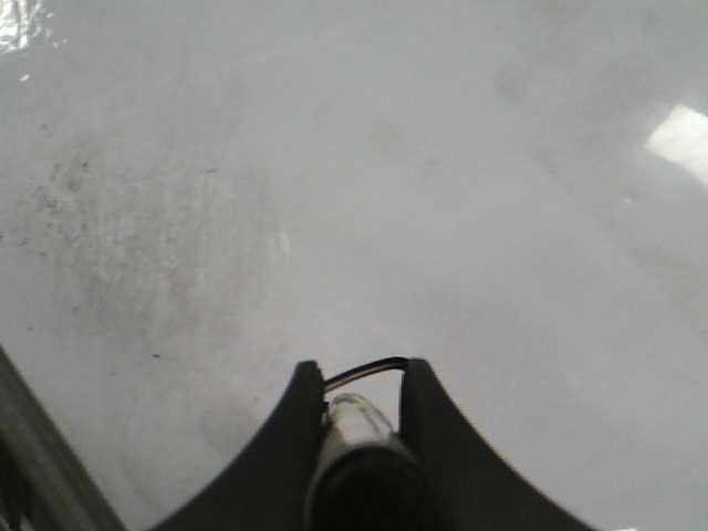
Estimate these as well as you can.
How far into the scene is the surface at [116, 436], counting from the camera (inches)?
It's about 8.6 inches away.
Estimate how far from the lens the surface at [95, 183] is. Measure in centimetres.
The depth is 25.3 centimetres.
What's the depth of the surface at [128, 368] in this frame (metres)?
0.224 metres.
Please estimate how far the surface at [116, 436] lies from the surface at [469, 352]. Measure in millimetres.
My estimate is 144 millimetres.
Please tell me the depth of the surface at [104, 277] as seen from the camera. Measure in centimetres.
The depth is 23.9 centimetres.
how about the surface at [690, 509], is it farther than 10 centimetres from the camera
Yep.
